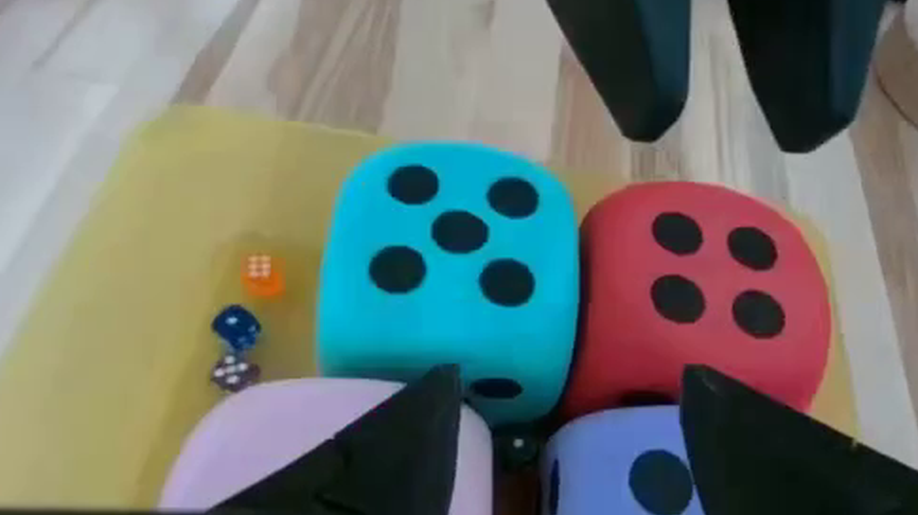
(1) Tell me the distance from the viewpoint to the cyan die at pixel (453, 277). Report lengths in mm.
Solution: 183mm
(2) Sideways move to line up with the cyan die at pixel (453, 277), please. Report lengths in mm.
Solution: Left 29mm
